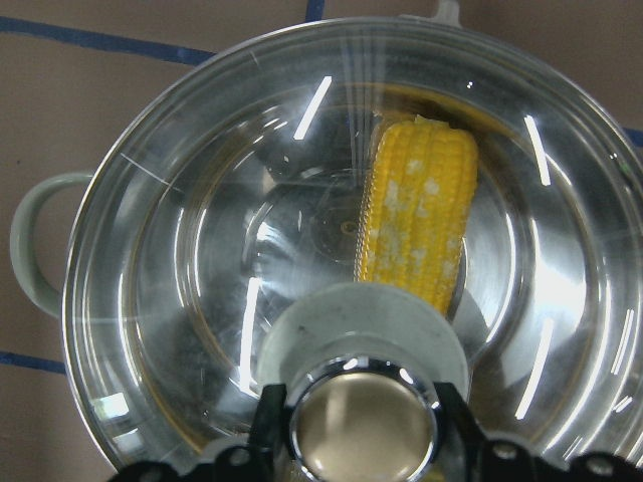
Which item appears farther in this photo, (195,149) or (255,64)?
(195,149)

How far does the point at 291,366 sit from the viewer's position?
158mm

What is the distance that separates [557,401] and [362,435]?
0.458 feet

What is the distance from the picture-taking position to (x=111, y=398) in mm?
204

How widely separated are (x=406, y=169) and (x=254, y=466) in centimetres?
14.7

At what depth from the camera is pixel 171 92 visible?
0.180 metres

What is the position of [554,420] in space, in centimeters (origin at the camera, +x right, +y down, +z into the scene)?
(10.9, 8.8, 22.3)

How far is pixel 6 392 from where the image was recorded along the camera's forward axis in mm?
361

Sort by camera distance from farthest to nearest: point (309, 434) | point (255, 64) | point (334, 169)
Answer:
1. point (334, 169)
2. point (255, 64)
3. point (309, 434)

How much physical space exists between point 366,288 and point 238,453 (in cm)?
7.2

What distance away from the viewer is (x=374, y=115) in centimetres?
22.9

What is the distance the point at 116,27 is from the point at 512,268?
0.286 metres

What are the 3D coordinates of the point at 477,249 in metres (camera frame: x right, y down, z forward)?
(0.089, 0.007, 0.275)

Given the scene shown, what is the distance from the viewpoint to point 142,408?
0.212m

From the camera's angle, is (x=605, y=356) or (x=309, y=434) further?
(x=605, y=356)

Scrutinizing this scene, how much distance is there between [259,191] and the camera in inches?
10.75

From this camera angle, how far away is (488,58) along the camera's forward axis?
17.9cm
